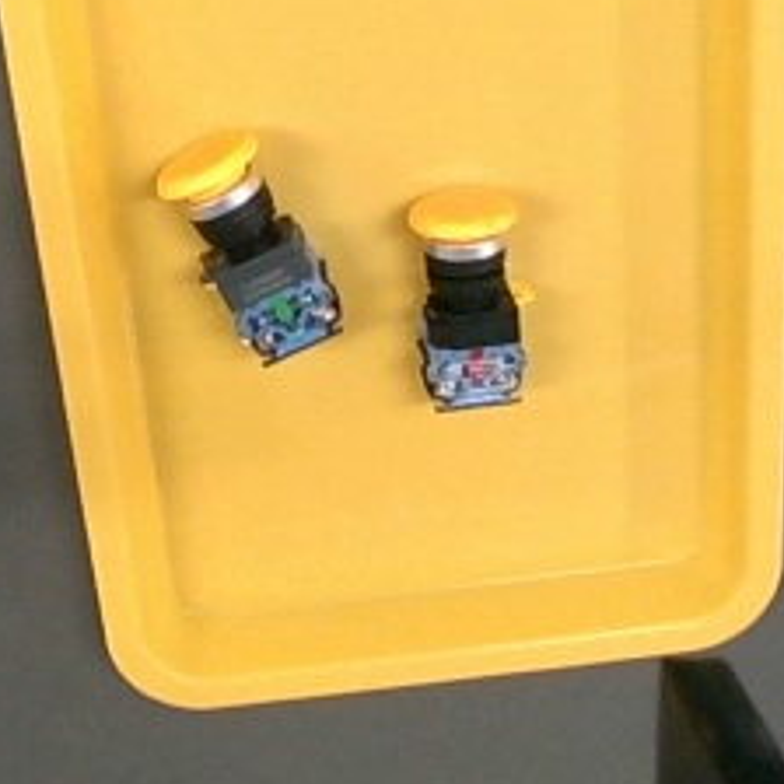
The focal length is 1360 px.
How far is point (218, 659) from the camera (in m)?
0.54
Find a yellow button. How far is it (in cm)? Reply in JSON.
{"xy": [211, 169], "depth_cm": 45.6}
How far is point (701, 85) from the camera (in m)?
0.50
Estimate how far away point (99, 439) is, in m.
0.50
